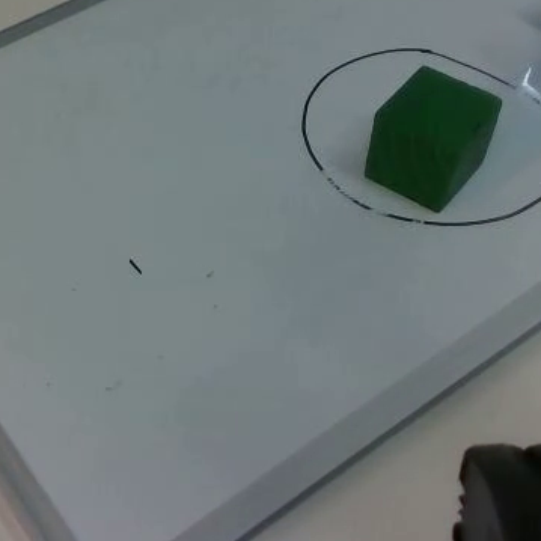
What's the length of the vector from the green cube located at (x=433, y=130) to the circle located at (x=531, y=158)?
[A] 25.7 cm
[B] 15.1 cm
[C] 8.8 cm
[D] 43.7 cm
[C] 8.8 cm

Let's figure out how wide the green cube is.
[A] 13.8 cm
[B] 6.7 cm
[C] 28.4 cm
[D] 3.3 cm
[B] 6.7 cm

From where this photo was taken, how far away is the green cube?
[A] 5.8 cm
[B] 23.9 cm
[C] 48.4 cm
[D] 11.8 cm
[C] 48.4 cm

